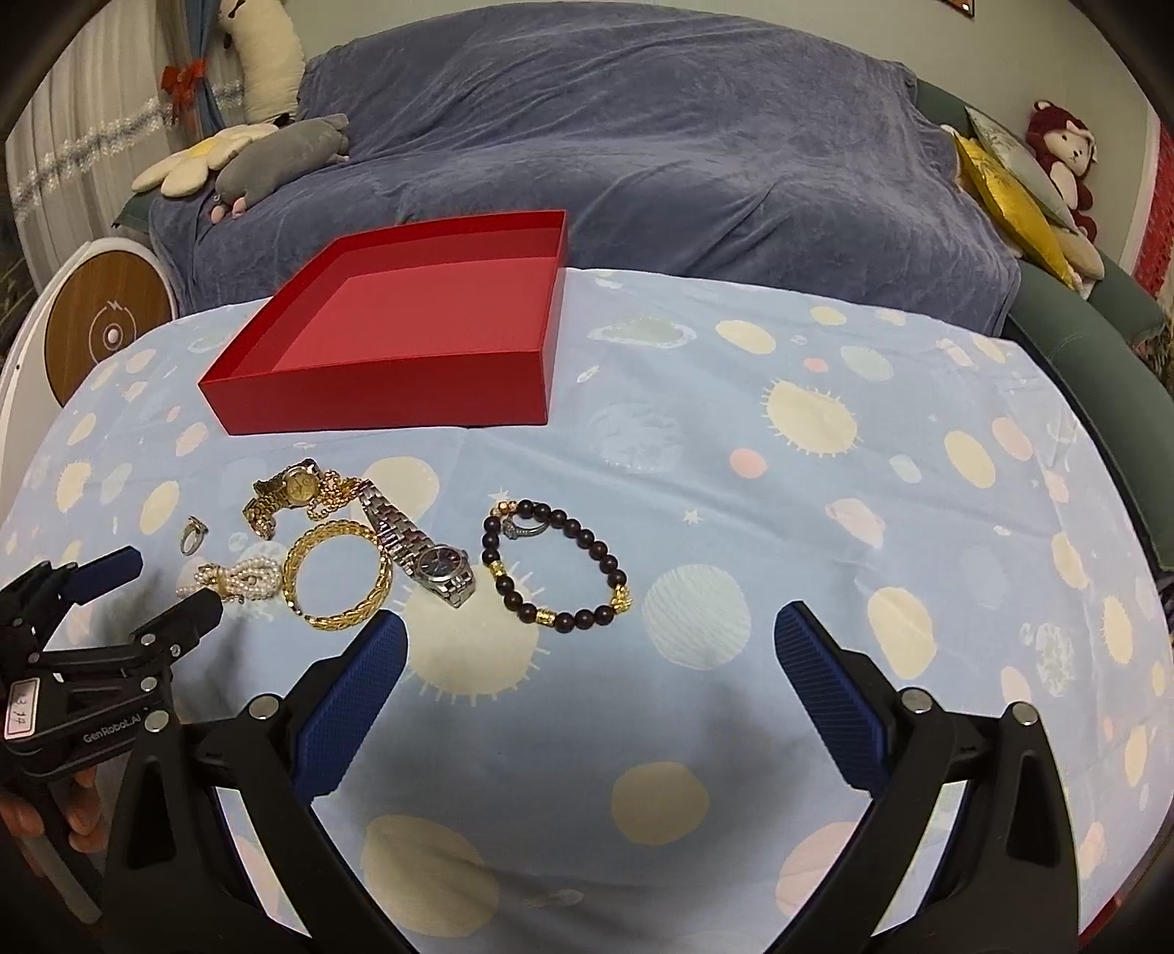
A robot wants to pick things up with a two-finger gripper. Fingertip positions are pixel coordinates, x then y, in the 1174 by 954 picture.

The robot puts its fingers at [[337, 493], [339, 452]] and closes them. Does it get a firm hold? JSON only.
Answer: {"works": false, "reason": "misses"}

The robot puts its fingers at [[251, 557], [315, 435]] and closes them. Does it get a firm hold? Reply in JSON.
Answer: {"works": false, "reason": "slips"}

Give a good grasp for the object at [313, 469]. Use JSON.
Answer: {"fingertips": [[282, 519], [285, 465]]}

